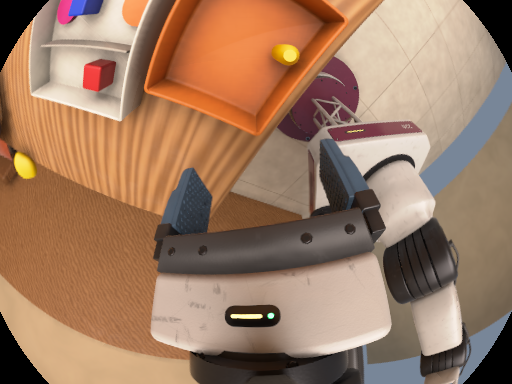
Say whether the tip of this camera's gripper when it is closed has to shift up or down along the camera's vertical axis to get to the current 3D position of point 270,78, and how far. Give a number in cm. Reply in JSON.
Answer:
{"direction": "up", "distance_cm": 9.9}

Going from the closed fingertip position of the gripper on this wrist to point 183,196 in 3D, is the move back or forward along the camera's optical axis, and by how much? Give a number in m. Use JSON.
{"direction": "back", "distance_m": 0.025}

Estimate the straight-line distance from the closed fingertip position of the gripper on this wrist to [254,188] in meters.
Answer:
1.279

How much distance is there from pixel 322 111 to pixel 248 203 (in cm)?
100.7

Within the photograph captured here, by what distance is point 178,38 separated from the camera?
10.1 centimetres

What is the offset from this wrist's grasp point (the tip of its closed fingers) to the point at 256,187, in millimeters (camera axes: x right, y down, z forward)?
(2, -21, 1270)

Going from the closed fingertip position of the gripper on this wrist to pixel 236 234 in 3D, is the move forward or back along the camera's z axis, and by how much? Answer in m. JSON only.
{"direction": "back", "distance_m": 0.061}

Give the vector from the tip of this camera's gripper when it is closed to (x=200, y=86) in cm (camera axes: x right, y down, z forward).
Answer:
(-6.1, -9.4, 1.8)

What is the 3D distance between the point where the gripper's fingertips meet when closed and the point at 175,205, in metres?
0.066

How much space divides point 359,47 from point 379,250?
3108mm

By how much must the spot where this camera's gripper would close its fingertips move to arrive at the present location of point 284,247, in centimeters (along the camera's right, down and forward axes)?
(0.8, 3.7, -7.0)

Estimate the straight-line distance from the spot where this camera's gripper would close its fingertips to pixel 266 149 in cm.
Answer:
102.2

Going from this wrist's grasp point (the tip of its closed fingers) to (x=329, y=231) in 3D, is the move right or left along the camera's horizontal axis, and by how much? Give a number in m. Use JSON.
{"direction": "right", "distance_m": 0.026}

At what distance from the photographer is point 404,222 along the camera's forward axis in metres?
0.254

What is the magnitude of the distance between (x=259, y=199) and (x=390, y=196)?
1.274 m

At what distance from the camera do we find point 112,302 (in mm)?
511

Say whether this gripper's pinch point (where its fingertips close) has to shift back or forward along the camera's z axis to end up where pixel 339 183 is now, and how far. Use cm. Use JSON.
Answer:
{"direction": "back", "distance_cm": 4.4}

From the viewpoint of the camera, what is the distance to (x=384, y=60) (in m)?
0.579

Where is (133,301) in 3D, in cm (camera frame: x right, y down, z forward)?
(-63.1, 56.4, 58.6)

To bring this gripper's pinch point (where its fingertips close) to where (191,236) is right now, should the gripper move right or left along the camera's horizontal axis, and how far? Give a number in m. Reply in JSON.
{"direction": "left", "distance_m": 0.033}
